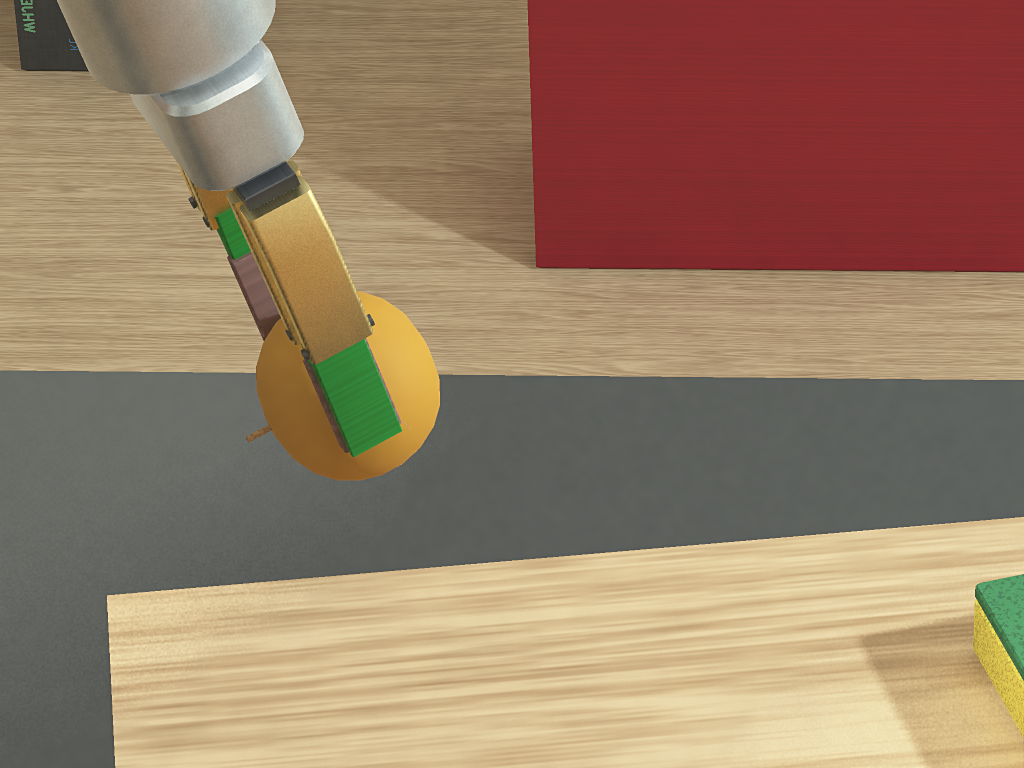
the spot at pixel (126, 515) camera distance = 6ft
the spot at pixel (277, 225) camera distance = 5ft
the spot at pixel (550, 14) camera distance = 11ft
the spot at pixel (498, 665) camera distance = 6ft
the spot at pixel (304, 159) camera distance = 12ft
